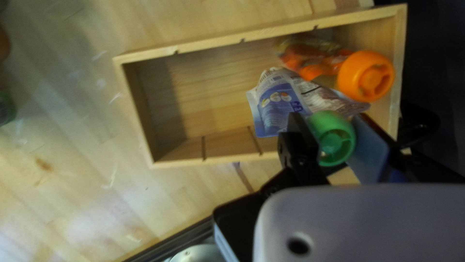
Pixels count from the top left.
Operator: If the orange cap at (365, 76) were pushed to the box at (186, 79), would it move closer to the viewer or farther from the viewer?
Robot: farther
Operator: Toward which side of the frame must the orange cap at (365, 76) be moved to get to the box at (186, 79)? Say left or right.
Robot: left
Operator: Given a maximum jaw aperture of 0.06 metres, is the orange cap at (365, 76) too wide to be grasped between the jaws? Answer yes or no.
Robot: No
